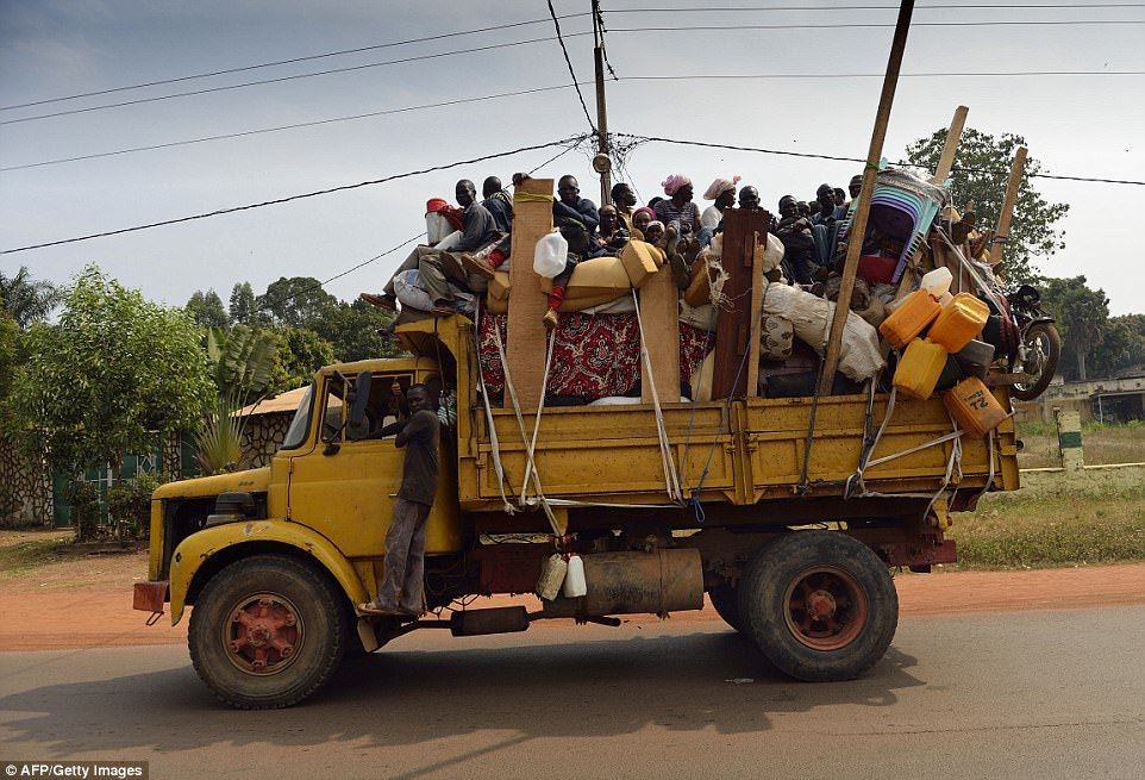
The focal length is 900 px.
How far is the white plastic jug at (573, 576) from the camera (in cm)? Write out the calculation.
Opposite edges: (571, 554), (576, 598)
Real size ≈ 28.9 cm
Size in the image = √((576 - 571)² + (598 - 554)²) = 44 px
Depth = focal length · real size / size in the image = 900 · 28.9 / 44 = 591.1 cm
